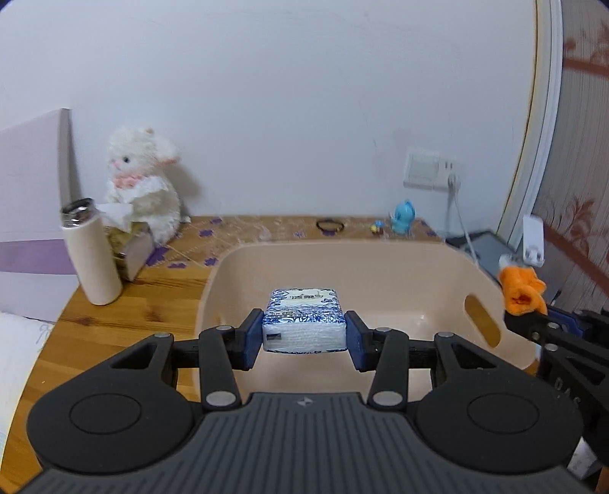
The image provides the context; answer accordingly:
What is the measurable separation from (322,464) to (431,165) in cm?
71.6

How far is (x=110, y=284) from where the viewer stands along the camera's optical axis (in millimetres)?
357

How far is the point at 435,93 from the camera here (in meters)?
0.543

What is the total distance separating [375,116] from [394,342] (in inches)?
22.94

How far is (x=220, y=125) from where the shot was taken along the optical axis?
0.527 m

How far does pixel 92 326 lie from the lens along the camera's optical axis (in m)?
0.317

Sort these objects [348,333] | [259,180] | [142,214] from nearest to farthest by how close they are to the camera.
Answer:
[348,333]
[142,214]
[259,180]

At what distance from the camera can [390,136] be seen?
1.943 ft

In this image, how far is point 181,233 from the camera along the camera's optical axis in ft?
1.819

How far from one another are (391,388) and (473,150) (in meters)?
0.768

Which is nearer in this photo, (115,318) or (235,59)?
(115,318)

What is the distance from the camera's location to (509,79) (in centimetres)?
52.3

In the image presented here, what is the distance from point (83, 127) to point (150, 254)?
1.182 feet

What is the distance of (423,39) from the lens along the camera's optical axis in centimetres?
46.8

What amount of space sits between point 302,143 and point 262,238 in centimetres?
21.7

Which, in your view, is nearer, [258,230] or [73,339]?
[73,339]

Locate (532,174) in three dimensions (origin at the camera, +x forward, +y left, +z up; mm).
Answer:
(653, -700, 230)

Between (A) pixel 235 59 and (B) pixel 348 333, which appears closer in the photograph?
(B) pixel 348 333

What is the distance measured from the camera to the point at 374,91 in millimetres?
531

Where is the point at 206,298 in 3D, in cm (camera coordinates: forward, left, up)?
(23.1, 8.6, -4.2)

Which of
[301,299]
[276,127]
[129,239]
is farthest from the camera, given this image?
[276,127]

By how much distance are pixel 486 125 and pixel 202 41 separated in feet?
2.335

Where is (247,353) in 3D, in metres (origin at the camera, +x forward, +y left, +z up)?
(0.104, 0.023, -0.041)
